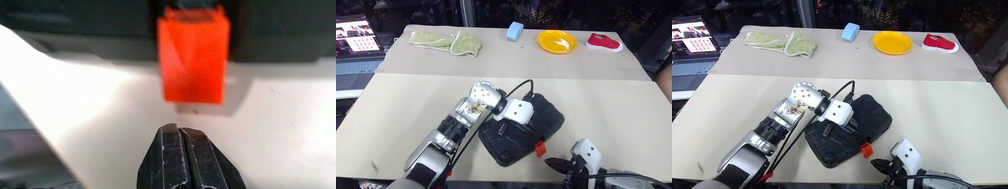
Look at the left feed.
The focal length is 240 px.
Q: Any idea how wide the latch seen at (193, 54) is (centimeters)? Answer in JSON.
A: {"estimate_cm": 2.5}
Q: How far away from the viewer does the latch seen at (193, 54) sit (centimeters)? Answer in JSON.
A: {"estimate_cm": 8.5}
